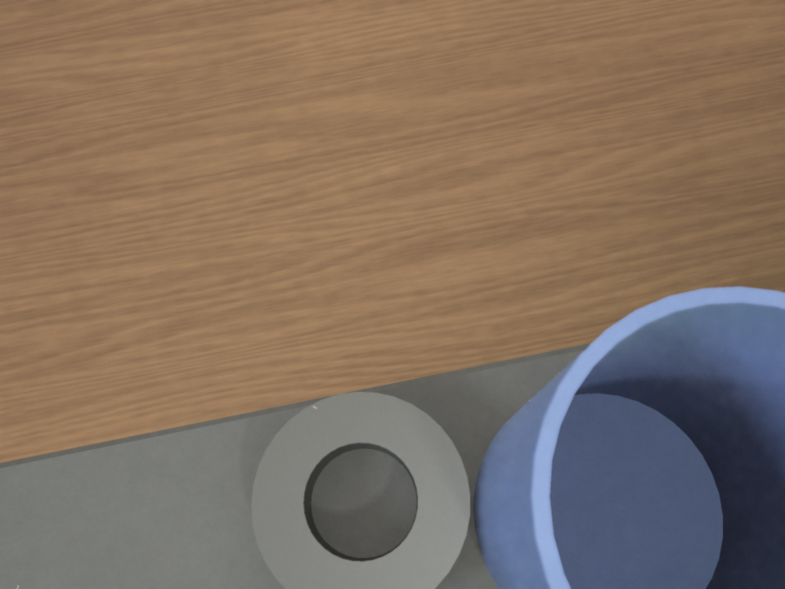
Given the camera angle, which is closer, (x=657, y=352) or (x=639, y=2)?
(x=657, y=352)

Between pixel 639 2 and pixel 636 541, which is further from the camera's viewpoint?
pixel 639 2

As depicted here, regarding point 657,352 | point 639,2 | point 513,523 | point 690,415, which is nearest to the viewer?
point 513,523

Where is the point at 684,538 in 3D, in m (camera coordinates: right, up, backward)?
(0.086, -0.071, -0.223)

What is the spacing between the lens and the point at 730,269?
106.8 cm

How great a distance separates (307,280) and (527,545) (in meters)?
0.947

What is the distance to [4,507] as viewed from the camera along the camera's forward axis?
23.1 centimetres

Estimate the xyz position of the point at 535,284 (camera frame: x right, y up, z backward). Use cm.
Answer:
(20.0, 1.4, -106.5)

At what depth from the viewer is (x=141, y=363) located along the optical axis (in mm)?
1038

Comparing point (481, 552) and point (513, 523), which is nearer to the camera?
point (513, 523)

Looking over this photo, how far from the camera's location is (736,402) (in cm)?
19.0

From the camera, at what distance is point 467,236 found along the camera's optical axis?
1.086 metres

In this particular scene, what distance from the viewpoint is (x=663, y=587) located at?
0.719 feet

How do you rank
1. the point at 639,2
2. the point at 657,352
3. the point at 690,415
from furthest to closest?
the point at 639,2 → the point at 690,415 → the point at 657,352

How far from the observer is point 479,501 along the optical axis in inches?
8.36

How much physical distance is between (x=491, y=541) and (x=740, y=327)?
0.082 meters

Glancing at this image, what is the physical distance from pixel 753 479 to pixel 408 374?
833 mm

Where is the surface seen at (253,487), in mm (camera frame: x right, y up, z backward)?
(-39, -54, -214)

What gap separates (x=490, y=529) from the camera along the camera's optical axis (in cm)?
18.9

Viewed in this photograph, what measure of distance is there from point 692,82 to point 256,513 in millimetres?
1129

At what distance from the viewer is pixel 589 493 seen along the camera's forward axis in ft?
0.744

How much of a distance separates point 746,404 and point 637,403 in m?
0.049

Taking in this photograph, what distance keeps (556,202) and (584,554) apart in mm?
920
